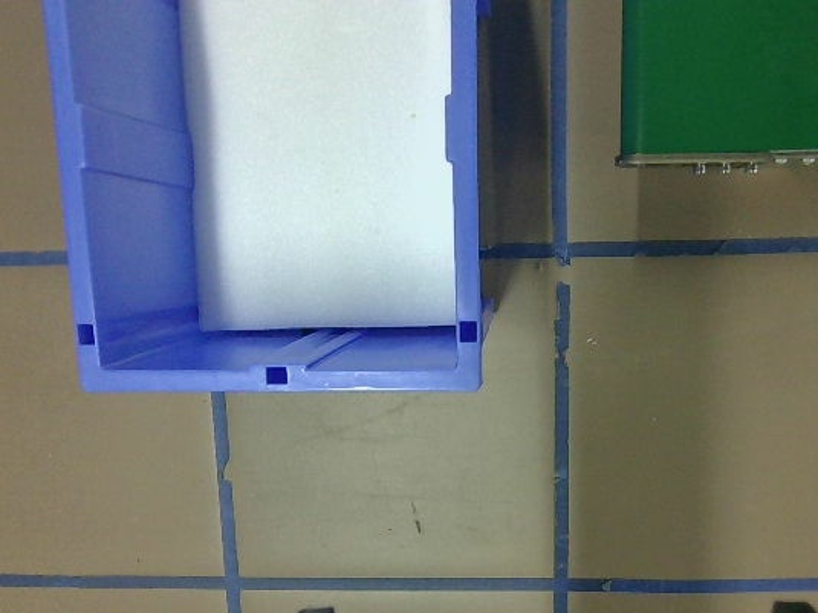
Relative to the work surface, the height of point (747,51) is 7 cm.
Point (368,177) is 3 cm above the work surface.
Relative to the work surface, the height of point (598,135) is 0 cm.
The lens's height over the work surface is 47 cm.
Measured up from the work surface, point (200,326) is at 4 cm.
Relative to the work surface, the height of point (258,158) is 3 cm.
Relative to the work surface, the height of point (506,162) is 0 cm.
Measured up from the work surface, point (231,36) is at 3 cm.
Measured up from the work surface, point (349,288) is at 4 cm.
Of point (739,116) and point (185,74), point (185,74) is lower.
